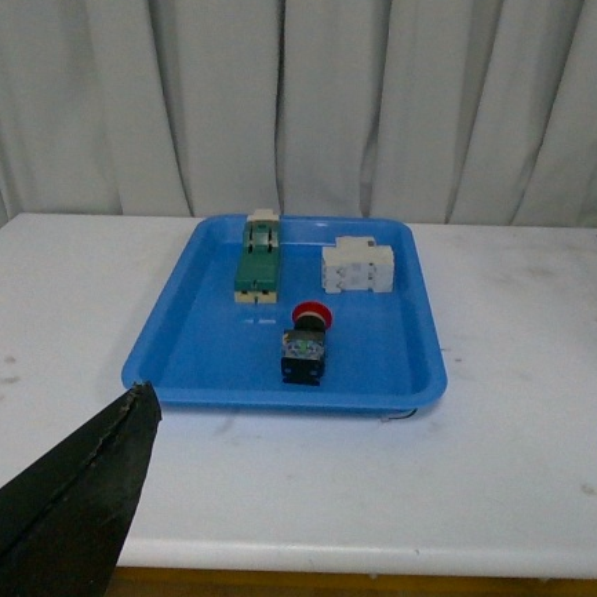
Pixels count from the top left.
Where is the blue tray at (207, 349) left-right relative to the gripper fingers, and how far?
That's 0.115 m to the left.

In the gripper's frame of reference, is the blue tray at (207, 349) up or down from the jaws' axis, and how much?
Go 0.247 m down.

